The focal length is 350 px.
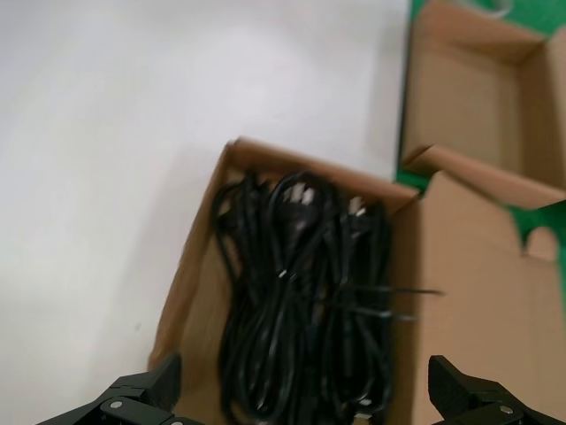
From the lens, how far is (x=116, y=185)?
32.2 centimetres

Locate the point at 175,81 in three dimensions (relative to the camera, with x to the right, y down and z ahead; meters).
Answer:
(-0.118, -0.145, 0.374)

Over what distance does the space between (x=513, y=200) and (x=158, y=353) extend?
0.405 meters

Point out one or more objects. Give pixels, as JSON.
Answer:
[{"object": "cords", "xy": [301, 292]}]

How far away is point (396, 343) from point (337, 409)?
0.243 ft

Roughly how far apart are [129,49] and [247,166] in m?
0.195

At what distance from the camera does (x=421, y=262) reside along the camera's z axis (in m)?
0.307

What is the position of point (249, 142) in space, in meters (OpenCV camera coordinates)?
(-0.031, -0.063, 0.303)

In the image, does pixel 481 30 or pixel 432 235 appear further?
pixel 481 30

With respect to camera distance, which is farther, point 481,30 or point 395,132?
point 481,30

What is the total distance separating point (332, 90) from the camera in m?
0.416

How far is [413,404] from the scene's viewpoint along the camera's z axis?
0.866 ft

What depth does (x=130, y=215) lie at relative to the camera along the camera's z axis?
12.43 inches

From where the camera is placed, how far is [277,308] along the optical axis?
27.5 centimetres

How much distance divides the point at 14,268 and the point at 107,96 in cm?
18.3

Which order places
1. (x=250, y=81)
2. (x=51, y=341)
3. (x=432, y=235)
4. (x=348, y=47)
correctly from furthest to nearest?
(x=348, y=47), (x=250, y=81), (x=432, y=235), (x=51, y=341)

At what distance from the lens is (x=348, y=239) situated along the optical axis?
0.317m

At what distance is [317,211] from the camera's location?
0.296 metres
